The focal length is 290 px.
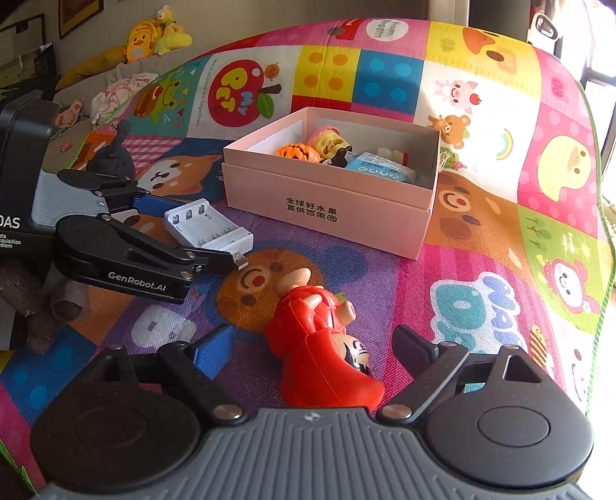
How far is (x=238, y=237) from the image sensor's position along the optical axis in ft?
0.753

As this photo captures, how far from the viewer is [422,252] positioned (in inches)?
9.70

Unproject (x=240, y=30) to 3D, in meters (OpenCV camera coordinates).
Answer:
(-0.337, -1.076, 0.999)

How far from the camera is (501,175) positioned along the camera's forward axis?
14.80 inches

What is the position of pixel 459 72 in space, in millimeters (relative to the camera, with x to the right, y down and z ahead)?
(221, -281, 323)

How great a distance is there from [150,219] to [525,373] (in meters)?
0.339

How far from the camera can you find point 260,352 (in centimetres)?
17.6

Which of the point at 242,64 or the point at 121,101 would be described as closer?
the point at 242,64

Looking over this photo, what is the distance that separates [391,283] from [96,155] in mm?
388

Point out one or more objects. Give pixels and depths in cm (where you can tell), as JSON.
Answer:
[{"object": "red doll", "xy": [323, 354], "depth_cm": 11.4}, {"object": "play mat", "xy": [481, 246], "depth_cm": 25.3}, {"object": "orange pumpkin", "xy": [298, 152]}, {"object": "blue packet", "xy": [379, 167], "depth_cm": 27.0}, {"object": "pink box", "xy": [327, 200], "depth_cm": 23.6}]

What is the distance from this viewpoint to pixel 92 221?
0.130m

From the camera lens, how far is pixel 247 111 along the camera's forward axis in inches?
17.32

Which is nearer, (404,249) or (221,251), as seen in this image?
(221,251)

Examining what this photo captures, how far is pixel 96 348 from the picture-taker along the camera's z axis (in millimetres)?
163

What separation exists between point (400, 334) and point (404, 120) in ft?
1.221

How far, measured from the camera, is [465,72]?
319 mm

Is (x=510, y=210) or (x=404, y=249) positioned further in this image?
(x=510, y=210)

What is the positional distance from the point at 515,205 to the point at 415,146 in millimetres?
193
